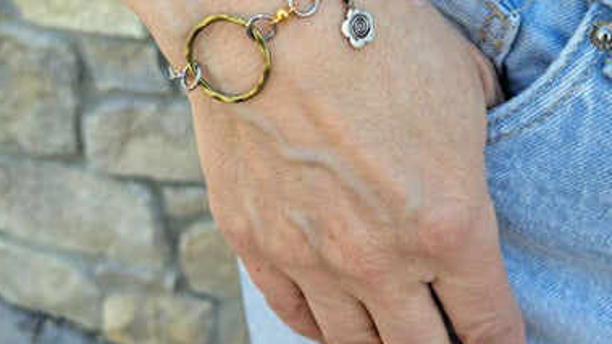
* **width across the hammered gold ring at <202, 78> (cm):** 2.8
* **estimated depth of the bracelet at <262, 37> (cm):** 37.5
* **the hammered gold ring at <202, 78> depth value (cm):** 38.5
